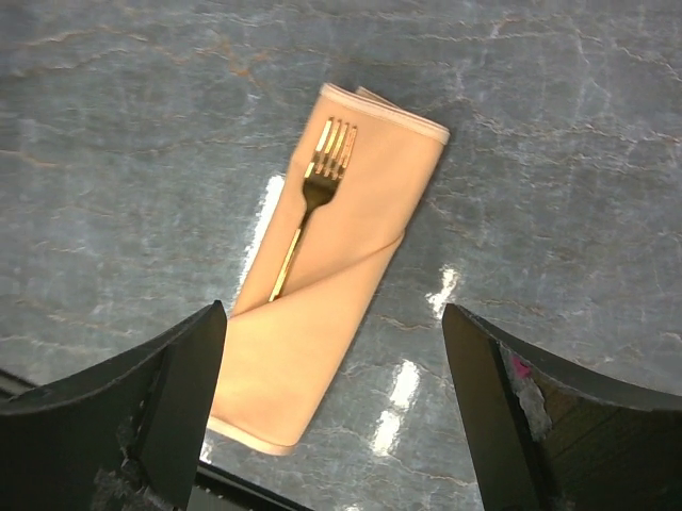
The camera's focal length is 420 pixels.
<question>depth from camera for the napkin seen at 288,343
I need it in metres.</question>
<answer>roughly 0.290 m</answer>
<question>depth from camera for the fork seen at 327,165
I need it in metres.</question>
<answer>roughly 0.282 m</answer>
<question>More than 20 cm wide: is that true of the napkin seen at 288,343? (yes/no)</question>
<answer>no</answer>
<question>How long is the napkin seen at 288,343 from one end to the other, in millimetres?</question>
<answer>roughly 252 mm</answer>
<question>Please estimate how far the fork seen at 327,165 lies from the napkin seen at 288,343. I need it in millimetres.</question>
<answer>roughly 125 mm</answer>
